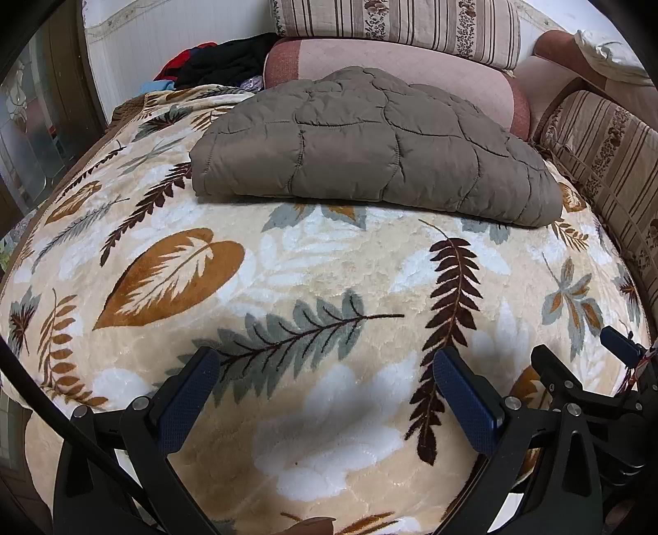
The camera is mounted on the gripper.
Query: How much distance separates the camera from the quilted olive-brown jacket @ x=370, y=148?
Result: 0.23 metres.
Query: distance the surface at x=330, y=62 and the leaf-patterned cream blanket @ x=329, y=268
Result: 0.58 metres.
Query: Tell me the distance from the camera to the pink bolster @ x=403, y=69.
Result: 0.47 metres.
